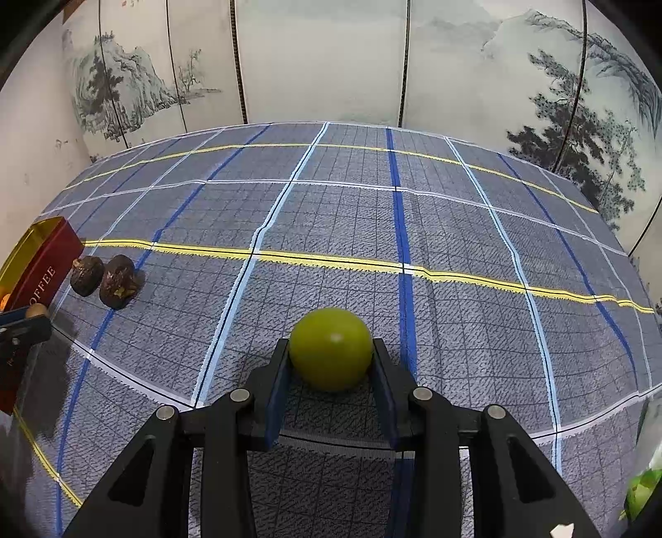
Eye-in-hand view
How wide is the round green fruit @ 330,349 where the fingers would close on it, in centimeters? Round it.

3 cm

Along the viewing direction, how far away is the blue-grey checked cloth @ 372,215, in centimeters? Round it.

20 cm

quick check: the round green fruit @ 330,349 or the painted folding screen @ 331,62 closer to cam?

the round green fruit

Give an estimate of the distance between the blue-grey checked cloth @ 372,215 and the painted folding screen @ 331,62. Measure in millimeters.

636 mm

